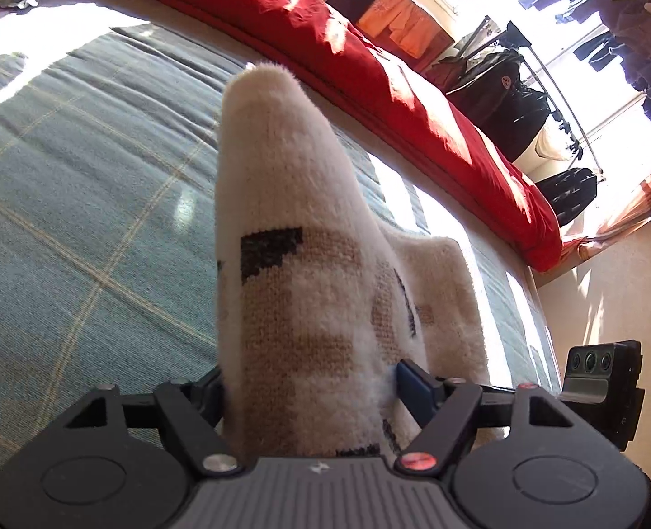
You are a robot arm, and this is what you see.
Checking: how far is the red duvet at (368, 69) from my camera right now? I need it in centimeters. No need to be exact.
Looks like 69 centimeters.
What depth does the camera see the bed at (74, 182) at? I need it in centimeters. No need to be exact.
Roughly 23 centimeters from the viewpoint.
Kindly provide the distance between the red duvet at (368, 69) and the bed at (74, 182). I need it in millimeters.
About 670 millimeters.
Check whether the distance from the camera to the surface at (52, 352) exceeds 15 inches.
no
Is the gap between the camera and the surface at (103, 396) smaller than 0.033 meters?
no
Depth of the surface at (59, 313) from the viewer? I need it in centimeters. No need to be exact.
It's roughly 18 centimeters from the lens.
